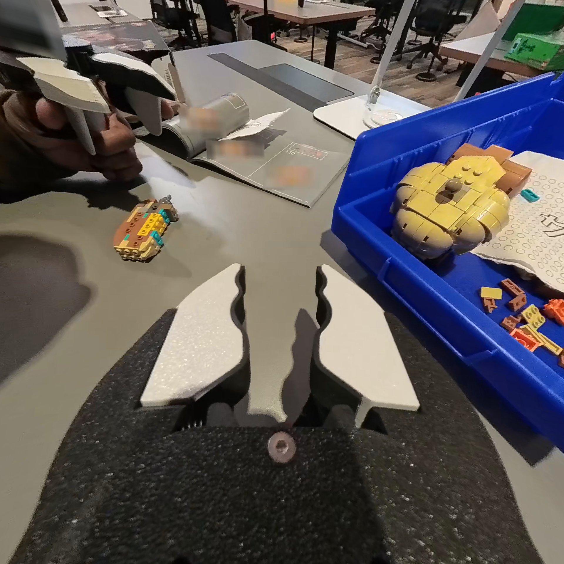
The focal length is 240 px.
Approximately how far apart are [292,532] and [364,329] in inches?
2.34

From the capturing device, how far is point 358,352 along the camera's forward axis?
7.7 cm

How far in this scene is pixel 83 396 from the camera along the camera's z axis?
0.533 feet

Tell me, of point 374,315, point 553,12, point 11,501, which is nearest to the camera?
point 374,315

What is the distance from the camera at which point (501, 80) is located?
1.172 metres

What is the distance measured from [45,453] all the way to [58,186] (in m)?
0.313

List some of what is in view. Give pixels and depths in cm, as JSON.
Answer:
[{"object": "big round yellow lego build", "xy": [448, 210], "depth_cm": 17.1}, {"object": "blue bin", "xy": [427, 293], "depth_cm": 15.3}]

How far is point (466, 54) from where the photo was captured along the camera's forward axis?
3.701ft

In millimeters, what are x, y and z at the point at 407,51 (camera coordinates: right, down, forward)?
(1750, -3211, 3298)

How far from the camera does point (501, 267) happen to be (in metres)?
0.221

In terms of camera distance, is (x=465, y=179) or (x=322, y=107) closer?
(x=465, y=179)

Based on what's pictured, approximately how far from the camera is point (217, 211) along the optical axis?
273mm

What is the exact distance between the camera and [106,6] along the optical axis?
5.705 ft

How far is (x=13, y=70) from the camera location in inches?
6.96

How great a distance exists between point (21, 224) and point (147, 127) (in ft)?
0.582

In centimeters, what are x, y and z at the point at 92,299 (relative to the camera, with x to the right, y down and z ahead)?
(-16.5, 1.5, 20.7)

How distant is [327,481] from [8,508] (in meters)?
0.200

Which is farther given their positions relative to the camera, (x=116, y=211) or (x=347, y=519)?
(x=116, y=211)
